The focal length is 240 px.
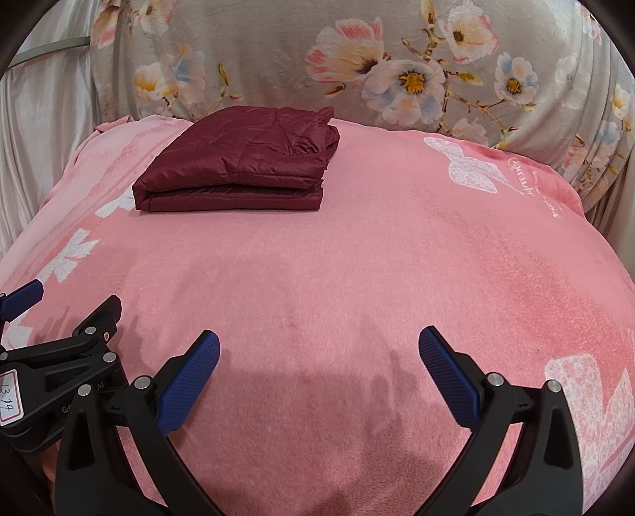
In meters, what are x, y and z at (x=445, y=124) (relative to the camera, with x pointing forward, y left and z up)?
(0.524, -0.347, 0.359)

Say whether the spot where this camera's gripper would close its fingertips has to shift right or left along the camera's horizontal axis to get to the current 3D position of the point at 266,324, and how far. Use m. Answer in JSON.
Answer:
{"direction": "left", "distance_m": 0.035}

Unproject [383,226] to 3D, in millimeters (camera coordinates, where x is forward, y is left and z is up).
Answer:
(249, -70, 33)

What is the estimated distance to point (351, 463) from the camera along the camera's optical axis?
3.54 inches

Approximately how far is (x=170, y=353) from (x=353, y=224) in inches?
8.01

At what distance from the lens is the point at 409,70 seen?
421 millimetres

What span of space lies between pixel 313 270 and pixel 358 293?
42mm

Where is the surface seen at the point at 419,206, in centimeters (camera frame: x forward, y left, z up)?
(28.9, -13.1, 6.5)

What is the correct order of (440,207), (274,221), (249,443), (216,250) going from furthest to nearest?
(440,207) > (274,221) > (216,250) > (249,443)

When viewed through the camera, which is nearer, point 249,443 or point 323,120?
point 249,443

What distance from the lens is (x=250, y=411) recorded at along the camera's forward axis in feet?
0.362

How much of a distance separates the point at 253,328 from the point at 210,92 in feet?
2.143

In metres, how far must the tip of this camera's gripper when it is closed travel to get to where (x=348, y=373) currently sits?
0.036

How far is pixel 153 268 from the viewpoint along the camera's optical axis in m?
0.189

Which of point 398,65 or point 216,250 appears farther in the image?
point 398,65

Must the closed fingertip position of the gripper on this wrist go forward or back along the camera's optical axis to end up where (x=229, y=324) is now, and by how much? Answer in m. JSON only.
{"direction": "forward", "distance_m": 0.025}

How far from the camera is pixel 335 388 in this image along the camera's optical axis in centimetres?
12.4

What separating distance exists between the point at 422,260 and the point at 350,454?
17.3 centimetres

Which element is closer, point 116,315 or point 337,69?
point 116,315

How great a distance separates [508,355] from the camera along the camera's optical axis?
13.1 cm

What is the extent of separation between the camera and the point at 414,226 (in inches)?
9.95

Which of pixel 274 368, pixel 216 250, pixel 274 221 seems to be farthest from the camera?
pixel 274 221

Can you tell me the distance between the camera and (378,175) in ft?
1.176

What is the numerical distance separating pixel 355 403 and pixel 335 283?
0.303 ft

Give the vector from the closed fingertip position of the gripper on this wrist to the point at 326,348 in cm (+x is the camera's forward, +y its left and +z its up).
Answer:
(1.5, -0.5, -2.0)

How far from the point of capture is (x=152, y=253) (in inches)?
8.05

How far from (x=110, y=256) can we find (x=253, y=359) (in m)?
0.208
